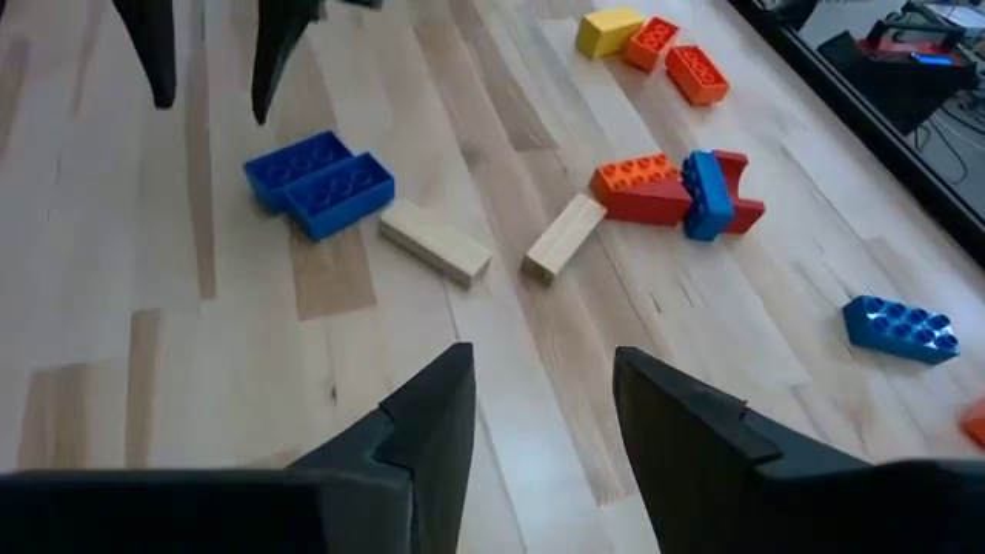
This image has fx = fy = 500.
For my lab report, what is the width of the blue brick at (350, 191)? Use a full sentence.

The blue brick at (350, 191) has a width of 1.5 inches.

Next: overall length of the orange block at (696, 76). Use a full sentence.

The physical length of the orange block at (696, 76) comes to roughly 2.6 inches.

Along its longest axis, how long is the blue brick at (350, 191)? Use a full sentence.

The actual length of the blue brick at (350, 191) is close to 2.7 inches.

Please report the distance between the lens and the blue block at (894, 328). Use a full sentence.

In camera coordinates, the blue block at (894, 328) has a depth of 13.4 inches.

Could you estimate how far the orange block at (696, 76) is from the camera? Use a full sentence.

Along the camera's viewing axis, the orange block at (696, 76) is 18.4 inches out.

